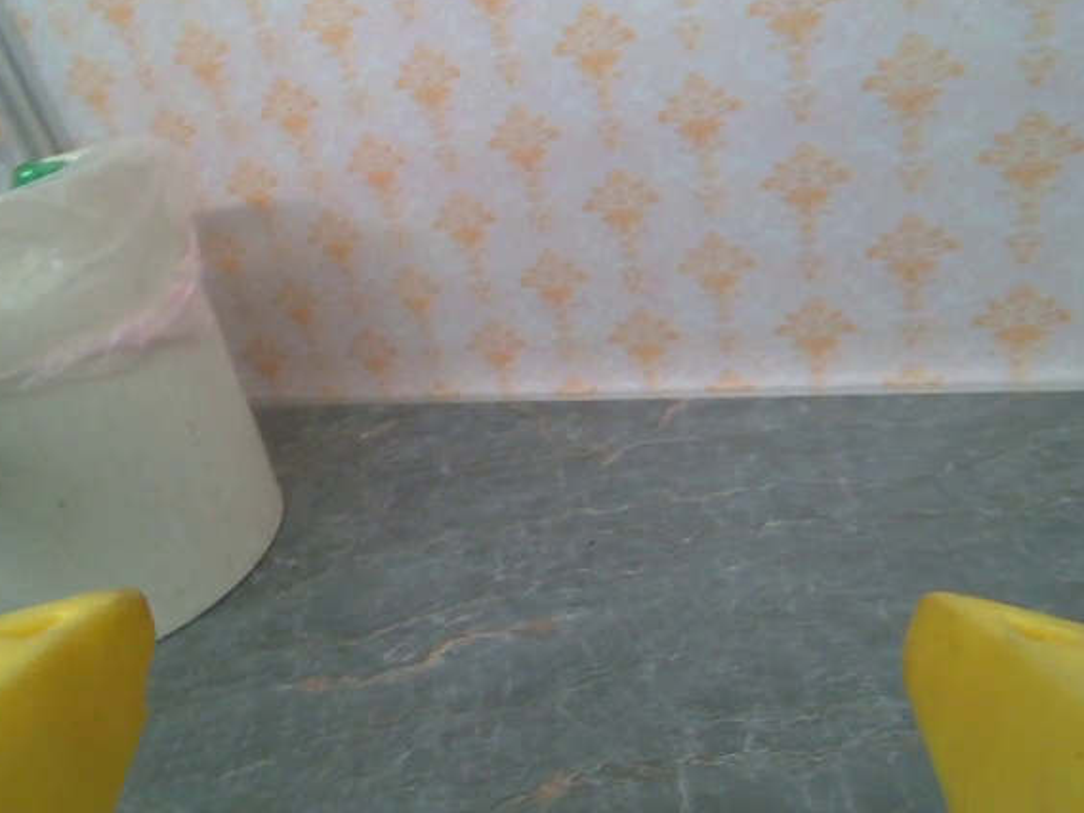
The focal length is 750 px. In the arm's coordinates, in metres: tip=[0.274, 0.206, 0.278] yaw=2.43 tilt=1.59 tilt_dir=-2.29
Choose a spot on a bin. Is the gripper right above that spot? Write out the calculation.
Bin: pixel (63, 413)
Spot straight below the gripper: below the picture
Gap right in the picture ≈ -0.292 m
Gap up in the picture ≈ 0.302 m
Picture right, in the arm's axes = (cos(yaw), sin(yaw)) = (cos(2.43), sin(2.43)) = (-0.757, 0.653)
Picture up, in the arm's axes = (-sin(yaw), cos(yaw)) = (-0.653, -0.757)
Move = gap right × picture right + gap up × picture up = -0.292 × (-0.757, 0.653) + 0.302 × (-0.653, -0.757) = (0.024, -0.419) m
New position = tip + move = (0.274, 0.206) + (0.024, -0.419) = (0.298, -0.213) m
Distance to move = √(0.024² + (-0.419)²) = 0.420 m
Lined up (within 0.02 m)? 0.420 ≥ 0.02, so no
